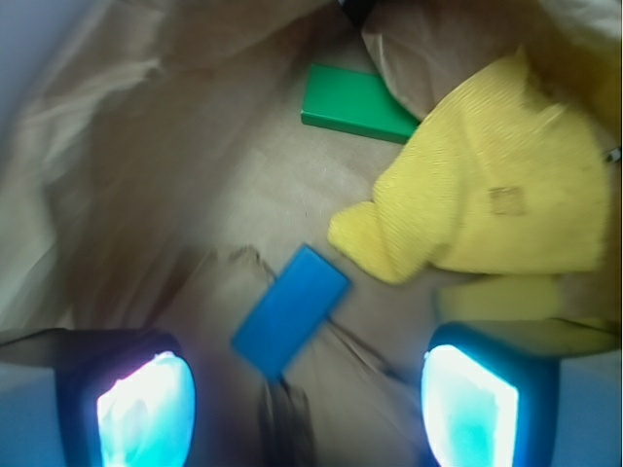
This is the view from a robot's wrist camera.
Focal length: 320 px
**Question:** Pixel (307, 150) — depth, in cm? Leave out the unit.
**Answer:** 18.1

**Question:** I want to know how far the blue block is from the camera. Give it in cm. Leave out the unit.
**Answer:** 15.6

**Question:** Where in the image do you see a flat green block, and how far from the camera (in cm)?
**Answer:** (355, 102), 16.7 cm

